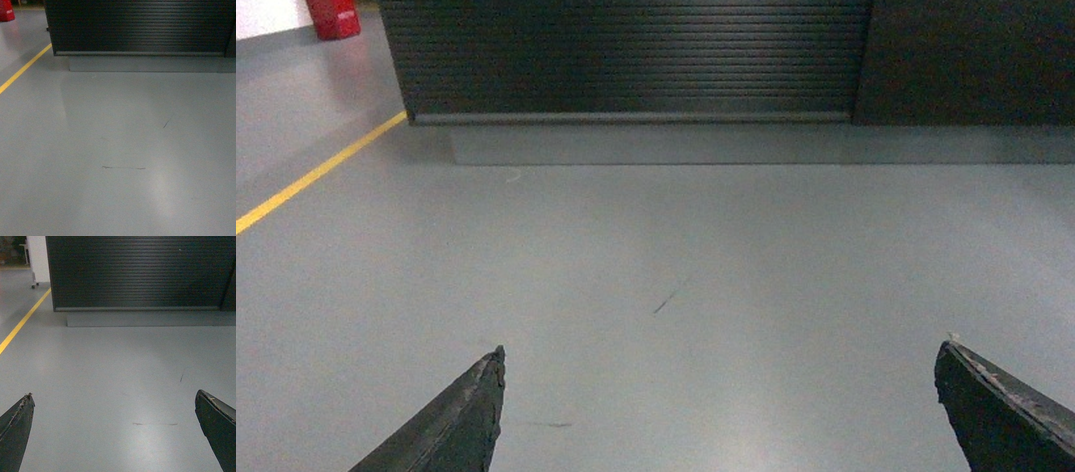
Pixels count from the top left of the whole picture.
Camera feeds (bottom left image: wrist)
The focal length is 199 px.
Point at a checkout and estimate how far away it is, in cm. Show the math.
Pixel: (139, 273)
Edge pixels: (50, 273), (229, 273)
Apparent size = 229 − 50 = 179 px
Real size ≈ 133.1 cm
Distance = focal length × real size / apparent size = 199 × 133.1 / 179 = 148.0 cm
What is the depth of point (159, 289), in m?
1.514
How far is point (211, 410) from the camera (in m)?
0.085
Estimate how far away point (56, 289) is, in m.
1.537
